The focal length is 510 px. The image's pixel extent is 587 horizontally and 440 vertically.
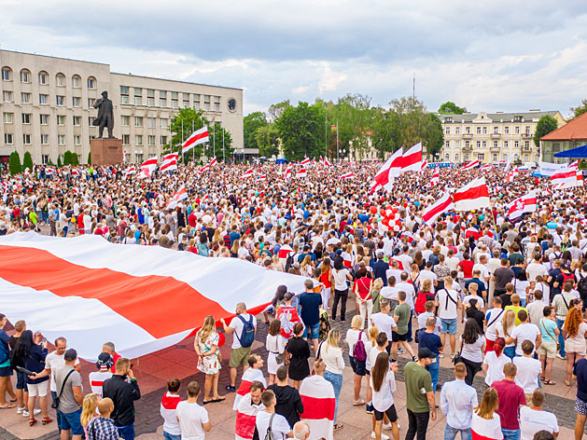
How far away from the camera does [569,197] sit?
2388 cm

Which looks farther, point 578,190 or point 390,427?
point 578,190

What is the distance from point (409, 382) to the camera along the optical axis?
19.4ft

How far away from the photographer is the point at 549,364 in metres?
8.05

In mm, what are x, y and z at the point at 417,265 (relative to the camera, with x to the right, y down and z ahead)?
(2552, 931, 10387)

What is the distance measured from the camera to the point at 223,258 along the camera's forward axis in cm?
975

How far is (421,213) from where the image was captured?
18.3 meters

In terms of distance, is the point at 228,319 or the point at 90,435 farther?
the point at 228,319

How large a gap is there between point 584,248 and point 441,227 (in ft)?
11.8

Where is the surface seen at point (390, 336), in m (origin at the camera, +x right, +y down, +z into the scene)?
(1.55, 1.85, 8.07)

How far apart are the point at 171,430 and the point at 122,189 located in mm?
23359

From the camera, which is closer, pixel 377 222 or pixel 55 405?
pixel 55 405

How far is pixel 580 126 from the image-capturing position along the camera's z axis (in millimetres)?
67532

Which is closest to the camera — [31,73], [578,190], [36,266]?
[36,266]

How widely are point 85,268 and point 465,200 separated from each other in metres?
10.6

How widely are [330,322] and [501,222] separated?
8955 millimetres

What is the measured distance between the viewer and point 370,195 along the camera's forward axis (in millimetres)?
25870

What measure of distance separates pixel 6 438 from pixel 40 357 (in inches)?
42.7

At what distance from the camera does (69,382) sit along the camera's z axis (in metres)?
6.30

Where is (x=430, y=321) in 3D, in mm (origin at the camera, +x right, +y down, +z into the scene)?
(1847, 1363, 6799)

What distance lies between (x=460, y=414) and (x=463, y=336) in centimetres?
174

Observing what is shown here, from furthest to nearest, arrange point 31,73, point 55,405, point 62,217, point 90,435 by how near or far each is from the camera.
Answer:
point 31,73
point 62,217
point 55,405
point 90,435

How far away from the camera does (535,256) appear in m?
10.4
